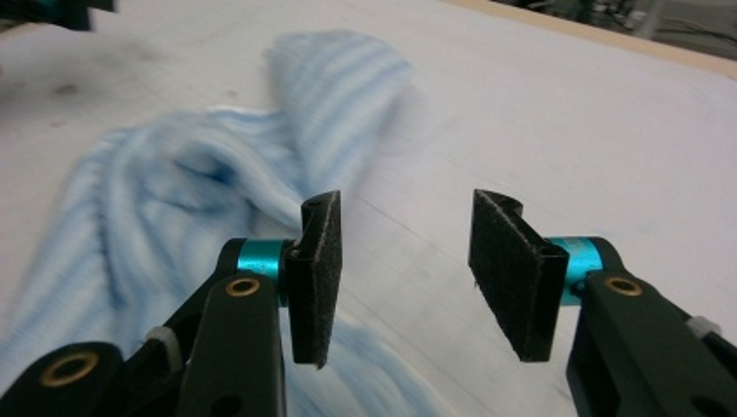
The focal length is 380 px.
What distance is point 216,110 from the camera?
285mm

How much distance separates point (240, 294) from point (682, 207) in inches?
9.31

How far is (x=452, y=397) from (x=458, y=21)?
33.9 centimetres

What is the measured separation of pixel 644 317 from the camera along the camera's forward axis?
60 mm

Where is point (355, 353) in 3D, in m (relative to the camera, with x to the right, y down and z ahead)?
(-0.005, 0.062, 0.161)

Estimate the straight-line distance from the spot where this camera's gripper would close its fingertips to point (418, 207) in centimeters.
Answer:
10.4

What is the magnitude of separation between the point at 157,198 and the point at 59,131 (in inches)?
6.05

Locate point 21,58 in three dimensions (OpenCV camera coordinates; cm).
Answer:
(-34.1, -14.8, 37.0)

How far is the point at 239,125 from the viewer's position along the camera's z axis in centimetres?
26.7

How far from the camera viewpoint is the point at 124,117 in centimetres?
29.2

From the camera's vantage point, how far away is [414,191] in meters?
0.222

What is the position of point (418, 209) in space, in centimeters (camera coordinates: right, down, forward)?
(2.8, 0.1, 21.3)

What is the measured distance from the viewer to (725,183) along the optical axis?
21.2 centimetres

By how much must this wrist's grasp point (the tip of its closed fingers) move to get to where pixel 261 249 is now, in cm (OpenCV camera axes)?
(-3.1, 0.2, -3.3)

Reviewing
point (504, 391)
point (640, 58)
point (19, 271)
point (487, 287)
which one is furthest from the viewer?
point (640, 58)

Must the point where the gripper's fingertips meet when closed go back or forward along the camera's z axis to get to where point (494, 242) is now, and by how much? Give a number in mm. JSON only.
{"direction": "back", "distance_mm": 20}

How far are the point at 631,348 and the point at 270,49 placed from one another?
365mm

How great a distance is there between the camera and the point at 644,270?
180 mm

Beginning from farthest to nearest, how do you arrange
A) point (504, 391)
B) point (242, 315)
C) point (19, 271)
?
point (19, 271)
point (504, 391)
point (242, 315)

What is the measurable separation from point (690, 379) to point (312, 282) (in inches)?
2.29

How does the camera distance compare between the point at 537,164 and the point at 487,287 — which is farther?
the point at 537,164

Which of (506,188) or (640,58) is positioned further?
(640,58)

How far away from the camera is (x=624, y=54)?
307 millimetres

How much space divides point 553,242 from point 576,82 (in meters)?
0.257

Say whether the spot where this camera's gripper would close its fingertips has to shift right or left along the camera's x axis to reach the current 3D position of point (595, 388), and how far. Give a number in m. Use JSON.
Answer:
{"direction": "right", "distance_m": 0.031}

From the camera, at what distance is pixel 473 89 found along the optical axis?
0.942ft

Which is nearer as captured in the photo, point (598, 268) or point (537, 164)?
point (598, 268)
